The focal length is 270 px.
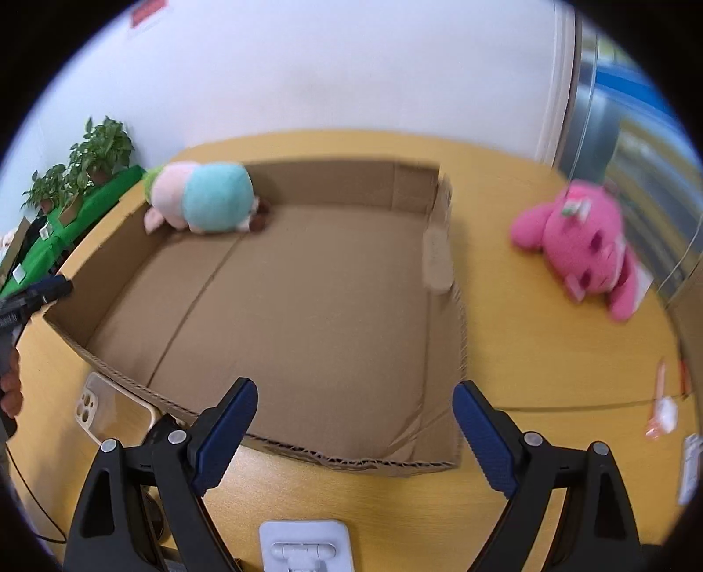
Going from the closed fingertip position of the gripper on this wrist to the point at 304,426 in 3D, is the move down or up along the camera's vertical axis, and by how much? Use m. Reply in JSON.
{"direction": "down", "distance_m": 0.059}

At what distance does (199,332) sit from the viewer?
0.819 ft

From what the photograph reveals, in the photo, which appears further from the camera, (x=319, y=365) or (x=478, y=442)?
(x=319, y=365)

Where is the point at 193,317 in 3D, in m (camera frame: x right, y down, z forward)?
(-0.179, 0.014, 0.263)

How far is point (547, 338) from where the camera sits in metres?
0.24

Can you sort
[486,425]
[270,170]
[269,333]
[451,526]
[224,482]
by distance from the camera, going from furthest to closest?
[270,170] → [269,333] → [224,482] → [451,526] → [486,425]

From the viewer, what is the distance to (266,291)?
0.926 ft

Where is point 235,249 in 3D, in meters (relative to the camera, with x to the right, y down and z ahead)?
(-0.157, -0.073, 0.331)

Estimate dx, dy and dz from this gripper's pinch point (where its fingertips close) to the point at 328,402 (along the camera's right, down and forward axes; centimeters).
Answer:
(-2.1, 4.3, 7.8)

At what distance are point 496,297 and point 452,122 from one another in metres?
0.67

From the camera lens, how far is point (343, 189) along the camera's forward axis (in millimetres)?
362

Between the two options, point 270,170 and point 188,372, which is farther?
point 270,170

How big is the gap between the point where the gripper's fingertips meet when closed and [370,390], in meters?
0.09

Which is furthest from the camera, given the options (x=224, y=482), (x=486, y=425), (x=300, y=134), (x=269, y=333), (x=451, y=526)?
(x=300, y=134)

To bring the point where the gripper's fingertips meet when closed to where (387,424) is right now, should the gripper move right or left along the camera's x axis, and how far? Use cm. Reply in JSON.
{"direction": "right", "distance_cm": 2.6}

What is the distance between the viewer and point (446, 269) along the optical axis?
20.5 cm

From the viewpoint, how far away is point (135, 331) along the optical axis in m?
0.25

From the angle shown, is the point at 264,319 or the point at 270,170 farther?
the point at 270,170

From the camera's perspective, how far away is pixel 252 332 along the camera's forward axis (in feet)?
0.82

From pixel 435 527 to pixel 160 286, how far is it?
40.3 cm

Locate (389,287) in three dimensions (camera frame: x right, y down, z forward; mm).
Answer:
(38, -18, 282)

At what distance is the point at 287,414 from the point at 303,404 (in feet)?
0.05

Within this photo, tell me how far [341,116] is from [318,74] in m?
0.17

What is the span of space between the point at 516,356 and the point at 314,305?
212 millimetres

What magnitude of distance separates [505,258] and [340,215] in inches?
9.44

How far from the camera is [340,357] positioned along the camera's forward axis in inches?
9.16

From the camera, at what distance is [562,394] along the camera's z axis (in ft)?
0.65
